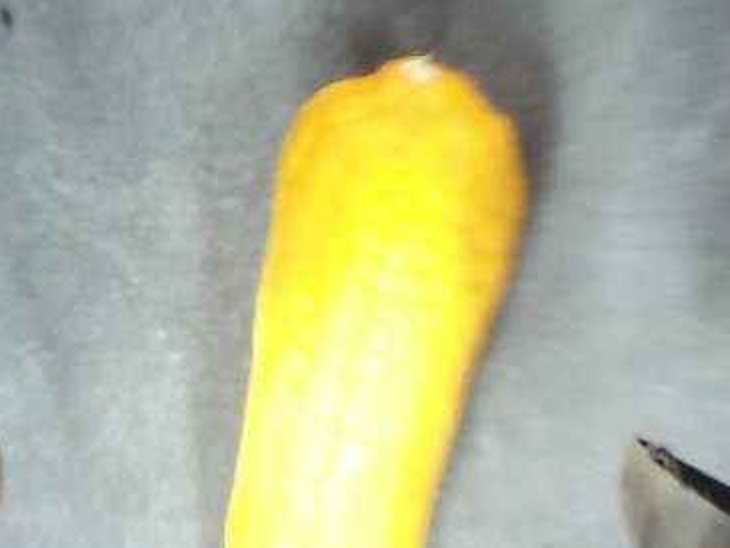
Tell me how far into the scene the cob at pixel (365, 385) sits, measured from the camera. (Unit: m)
About 0.159 m from the camera.

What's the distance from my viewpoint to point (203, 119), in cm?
It's about 19.7 cm away.

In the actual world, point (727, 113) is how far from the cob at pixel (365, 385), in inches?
roughly 3.2 in

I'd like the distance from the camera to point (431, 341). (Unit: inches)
Its depth is about 6.2 in.

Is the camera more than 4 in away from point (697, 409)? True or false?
True.

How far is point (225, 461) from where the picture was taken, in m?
Somewhere near 0.212 m.

